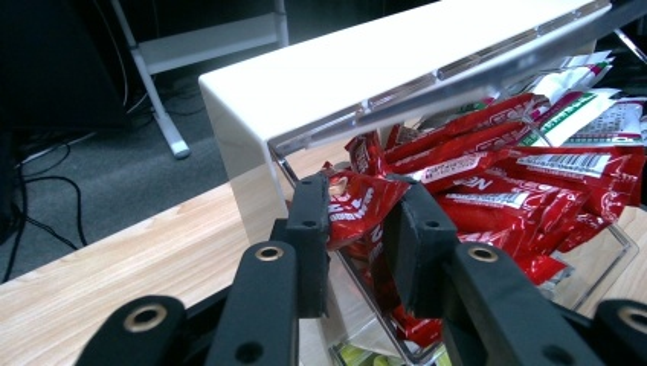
Between point column 467, row 345 and point column 334, row 139, which is further from where the shot was taken? Point column 334, row 139, I'd say.
Compute the depth of point column 408, row 351 in camera coordinates. [mm] It's about 101 mm away.
How far is it from point column 138, row 199 over to point column 408, row 351 in mm? 1446 mm or so.
